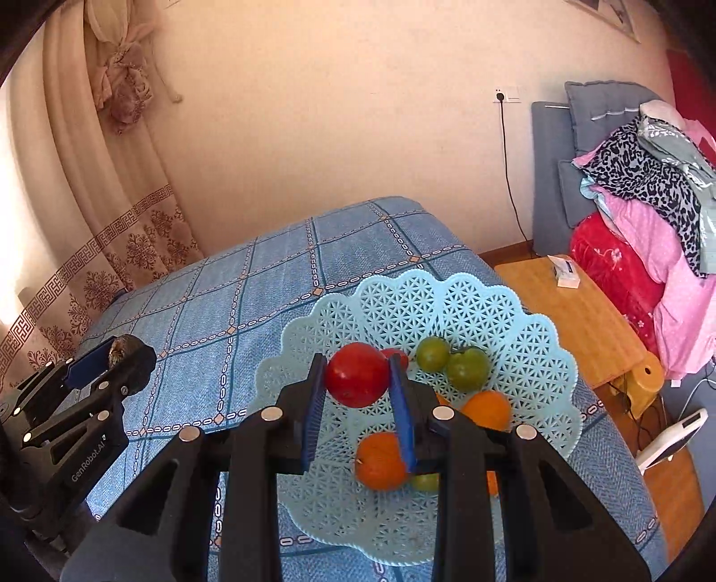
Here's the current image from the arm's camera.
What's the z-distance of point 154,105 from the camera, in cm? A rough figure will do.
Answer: 71 cm or so.
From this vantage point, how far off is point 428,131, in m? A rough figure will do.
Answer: Its depth is about 0.99 m.
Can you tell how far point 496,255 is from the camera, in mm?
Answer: Approximately 1381 mm.
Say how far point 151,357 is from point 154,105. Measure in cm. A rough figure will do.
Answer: I'd say 124 cm.
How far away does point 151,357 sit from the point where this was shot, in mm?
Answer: It's 137 mm away.
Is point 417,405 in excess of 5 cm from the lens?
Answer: yes
